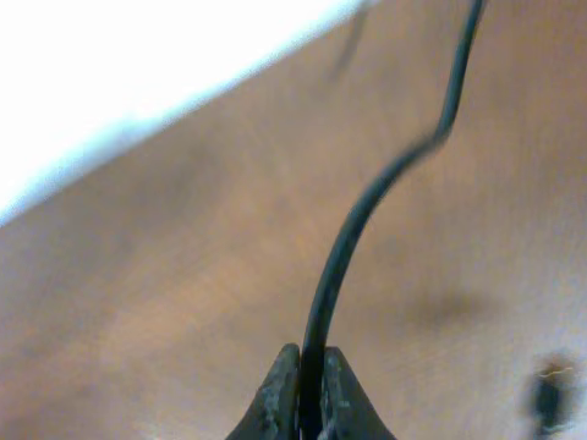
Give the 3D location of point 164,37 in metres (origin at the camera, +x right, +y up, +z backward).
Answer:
(-0.075, 0.106, -0.233)

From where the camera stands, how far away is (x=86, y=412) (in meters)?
0.282

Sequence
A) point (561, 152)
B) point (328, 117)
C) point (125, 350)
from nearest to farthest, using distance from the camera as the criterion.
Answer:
point (561, 152) < point (328, 117) < point (125, 350)

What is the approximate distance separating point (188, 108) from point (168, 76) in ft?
0.090

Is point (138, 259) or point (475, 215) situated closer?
point (475, 215)

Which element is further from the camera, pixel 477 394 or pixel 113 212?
pixel 113 212

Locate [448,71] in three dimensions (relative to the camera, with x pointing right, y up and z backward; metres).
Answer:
(0.094, 0.090, -0.234)

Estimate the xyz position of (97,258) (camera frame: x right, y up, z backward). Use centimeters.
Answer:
(-14.1, -2.8, -29.3)

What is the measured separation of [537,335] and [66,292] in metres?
0.311

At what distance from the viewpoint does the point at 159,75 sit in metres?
0.257

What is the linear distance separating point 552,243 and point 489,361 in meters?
0.073

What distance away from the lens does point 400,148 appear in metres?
0.238

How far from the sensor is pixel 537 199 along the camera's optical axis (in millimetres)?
213

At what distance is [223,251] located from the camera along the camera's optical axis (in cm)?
26.5

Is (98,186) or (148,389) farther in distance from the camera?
(98,186)

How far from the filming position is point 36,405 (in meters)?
0.295

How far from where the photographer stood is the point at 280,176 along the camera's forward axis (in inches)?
10.17

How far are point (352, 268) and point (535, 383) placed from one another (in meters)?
0.115

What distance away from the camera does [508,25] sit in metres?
0.227

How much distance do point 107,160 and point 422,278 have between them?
0.237 meters

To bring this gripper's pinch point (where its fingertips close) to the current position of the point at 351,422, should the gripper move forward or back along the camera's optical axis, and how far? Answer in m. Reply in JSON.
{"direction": "back", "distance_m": 0.036}

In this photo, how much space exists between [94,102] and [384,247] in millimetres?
203

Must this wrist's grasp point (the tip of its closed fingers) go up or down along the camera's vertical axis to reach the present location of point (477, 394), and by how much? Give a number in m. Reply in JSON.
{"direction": "down", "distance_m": 0.061}

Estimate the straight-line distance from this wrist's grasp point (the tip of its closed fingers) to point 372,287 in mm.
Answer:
146

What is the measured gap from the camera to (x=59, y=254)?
0.993ft

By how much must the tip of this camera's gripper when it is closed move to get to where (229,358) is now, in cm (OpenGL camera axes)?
(-4.6, -5.4, -16.1)

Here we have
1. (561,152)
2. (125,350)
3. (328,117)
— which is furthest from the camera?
(125,350)
